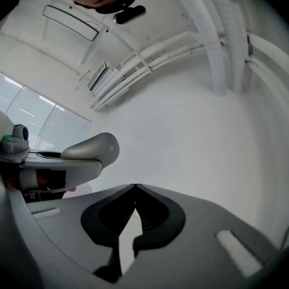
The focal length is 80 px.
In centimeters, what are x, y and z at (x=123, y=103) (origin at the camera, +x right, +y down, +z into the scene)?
(-48.2, -97.5, 189.7)

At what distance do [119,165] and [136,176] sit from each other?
392mm

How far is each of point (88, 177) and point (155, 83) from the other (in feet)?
5.812

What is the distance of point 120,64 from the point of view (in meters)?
1.354

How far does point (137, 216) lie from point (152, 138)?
0.894 m

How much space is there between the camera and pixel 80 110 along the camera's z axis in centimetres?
195.1

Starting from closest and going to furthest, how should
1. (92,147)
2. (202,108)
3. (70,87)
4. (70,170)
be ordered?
(70,170) → (92,147) → (202,108) → (70,87)

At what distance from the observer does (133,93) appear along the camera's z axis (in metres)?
1.784

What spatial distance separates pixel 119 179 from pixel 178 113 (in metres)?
1.143

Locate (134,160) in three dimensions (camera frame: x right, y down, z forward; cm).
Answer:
(-12.5, 21.5, 108.1)

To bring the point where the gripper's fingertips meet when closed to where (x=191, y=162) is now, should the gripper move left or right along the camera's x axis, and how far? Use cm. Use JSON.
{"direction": "right", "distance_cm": 42.3}

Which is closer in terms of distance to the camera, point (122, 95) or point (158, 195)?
point (158, 195)

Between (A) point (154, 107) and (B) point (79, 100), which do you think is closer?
(A) point (154, 107)

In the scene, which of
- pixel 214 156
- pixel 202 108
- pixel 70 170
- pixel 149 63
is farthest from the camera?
pixel 149 63

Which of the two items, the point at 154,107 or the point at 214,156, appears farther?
the point at 154,107

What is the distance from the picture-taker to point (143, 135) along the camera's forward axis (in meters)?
1.144

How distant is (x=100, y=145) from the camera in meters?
0.129

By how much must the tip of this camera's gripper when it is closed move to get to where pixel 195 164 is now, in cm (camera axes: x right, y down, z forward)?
(44.4, 11.7, 56.1)

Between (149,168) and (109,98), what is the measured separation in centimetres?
188.1

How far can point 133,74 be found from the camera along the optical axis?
1263mm

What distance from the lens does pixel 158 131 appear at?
3.315 feet

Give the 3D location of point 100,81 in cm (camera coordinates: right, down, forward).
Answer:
(-96.4, -144.2, 152.1)

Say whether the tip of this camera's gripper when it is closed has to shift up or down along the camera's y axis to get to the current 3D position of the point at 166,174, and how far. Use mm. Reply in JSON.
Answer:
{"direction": "down", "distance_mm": 228}

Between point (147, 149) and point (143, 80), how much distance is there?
171.0 centimetres

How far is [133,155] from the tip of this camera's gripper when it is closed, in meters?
1.030

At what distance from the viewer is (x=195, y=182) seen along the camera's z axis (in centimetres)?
61.6

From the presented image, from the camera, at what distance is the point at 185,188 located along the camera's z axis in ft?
2.106
